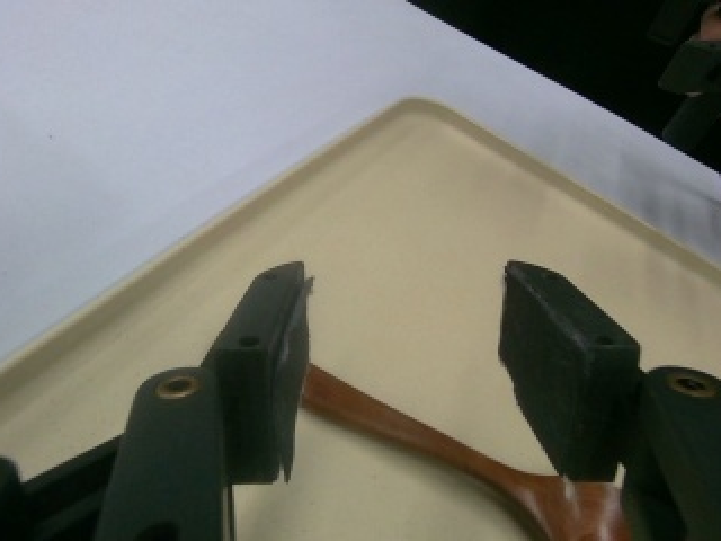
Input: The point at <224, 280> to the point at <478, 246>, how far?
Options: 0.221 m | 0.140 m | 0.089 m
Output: 0.140 m
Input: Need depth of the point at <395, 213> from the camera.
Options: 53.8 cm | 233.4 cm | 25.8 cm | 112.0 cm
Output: 25.8 cm
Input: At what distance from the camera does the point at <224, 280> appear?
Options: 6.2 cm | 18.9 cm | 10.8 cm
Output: 18.9 cm
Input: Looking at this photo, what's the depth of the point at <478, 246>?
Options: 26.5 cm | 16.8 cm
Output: 26.5 cm
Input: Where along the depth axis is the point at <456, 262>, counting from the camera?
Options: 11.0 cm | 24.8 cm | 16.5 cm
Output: 24.8 cm
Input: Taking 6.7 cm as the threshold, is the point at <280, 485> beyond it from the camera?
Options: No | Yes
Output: Yes
